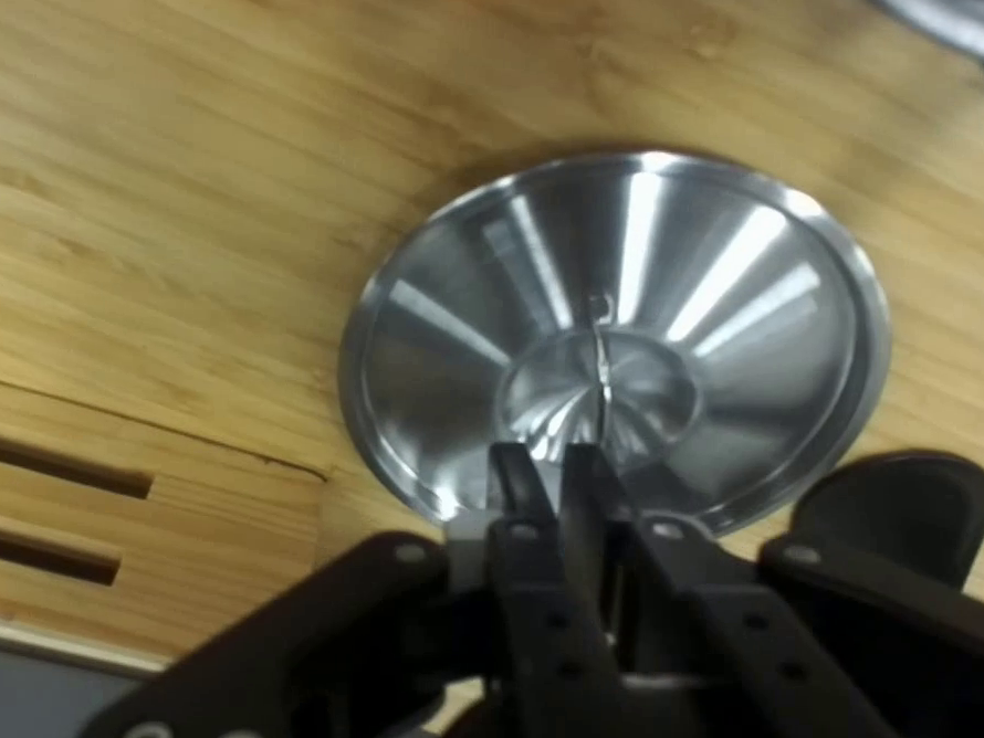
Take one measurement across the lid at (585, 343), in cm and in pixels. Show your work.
Actual span ~ 12.0 cm
Edges: (341, 346), (887, 341)
Span in pixels = sqrt((887 - 341)**2 + (346 - 341)**2) = 546 px
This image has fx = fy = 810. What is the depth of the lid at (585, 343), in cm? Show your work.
Depth = focal length * actual span / span in pixels = 810 * 12.0 / 546 = 17.8 cm
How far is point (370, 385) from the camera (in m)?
0.198
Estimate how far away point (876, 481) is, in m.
0.206
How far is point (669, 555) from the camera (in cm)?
12.1
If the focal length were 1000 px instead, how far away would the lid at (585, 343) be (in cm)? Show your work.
Depth = focal length * actual span / span in pixels = 1000 * 12.0 / 546 = 22.0 cm
